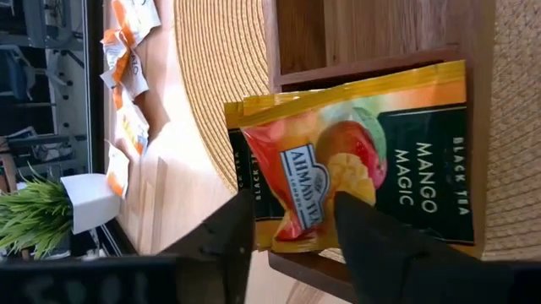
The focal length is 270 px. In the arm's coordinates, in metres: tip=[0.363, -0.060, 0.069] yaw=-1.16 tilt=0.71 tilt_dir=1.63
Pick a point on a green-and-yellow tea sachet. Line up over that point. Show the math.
Green-and-yellow tea sachet: at (355, 160)
Going straight down, the gripper lands at: (298, 202)
Error right in the picture ≈ 0.020 m
Error up in the picture ≈ 0.019 m
Picture right, in the arm's axes = (cos(yaw), sin(yaw)) = (cos(-1.16), sin(-1.16)) = (0.399, -0.917)
Picture up, in the arm's axes = (-sin(yaw), cos(yaw)) = (0.917, 0.399)
Move = error right × picture right + error up × picture up = 0.020 × (0.399, -0.917) + 0.019 × (0.917, 0.399) = (0.025, -0.011) m
New position = tip + move = (0.363, -0.060) + (0.025, -0.011) = (0.388, -0.071) m
Length of the move = √(0.025² + (-0.011)²) = 0.027 m
Already lined up (within 0.02 m)? 0.027 ≥ 0.02, so no
